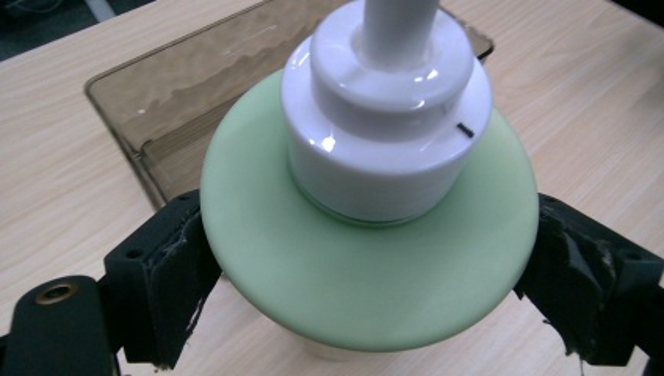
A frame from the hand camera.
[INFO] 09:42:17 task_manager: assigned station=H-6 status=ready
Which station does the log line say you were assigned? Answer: Station H-6
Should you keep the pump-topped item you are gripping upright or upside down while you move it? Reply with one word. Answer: Upright
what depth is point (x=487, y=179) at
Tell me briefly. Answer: Point (x=487, y=179) sits about 80 mm away.
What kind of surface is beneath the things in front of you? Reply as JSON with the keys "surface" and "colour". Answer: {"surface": "wood-grain tabletop", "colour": "light beige"}
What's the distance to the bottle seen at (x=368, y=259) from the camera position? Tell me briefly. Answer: Roughly 70 mm.
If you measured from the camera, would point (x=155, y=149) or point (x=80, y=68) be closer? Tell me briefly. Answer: Point (x=155, y=149) is closer.
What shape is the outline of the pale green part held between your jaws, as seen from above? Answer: It has a rounded, roughly circular outline.
